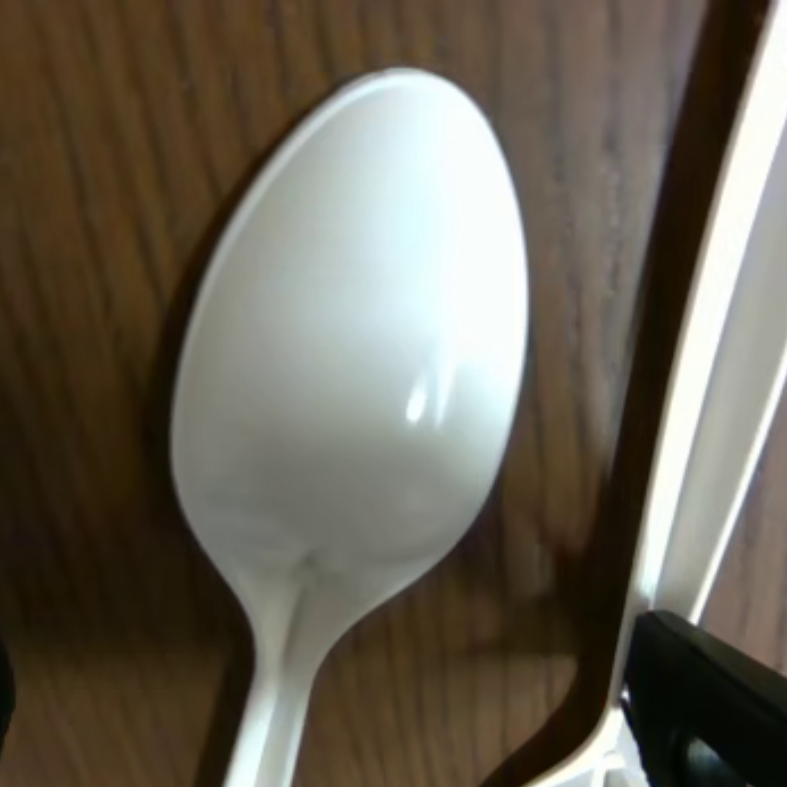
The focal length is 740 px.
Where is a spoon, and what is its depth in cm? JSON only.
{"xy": [348, 384], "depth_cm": 8.2}
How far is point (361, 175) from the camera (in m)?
0.07
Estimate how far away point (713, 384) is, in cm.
8.3
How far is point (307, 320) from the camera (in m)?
0.08
